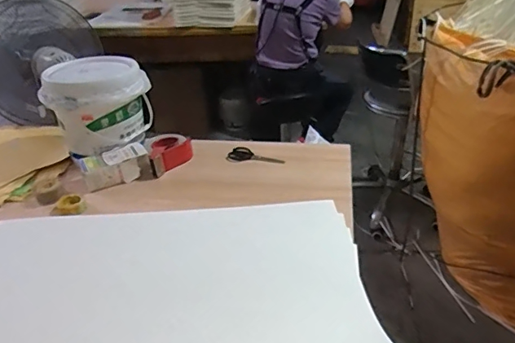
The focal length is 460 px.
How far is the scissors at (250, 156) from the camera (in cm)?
133.1
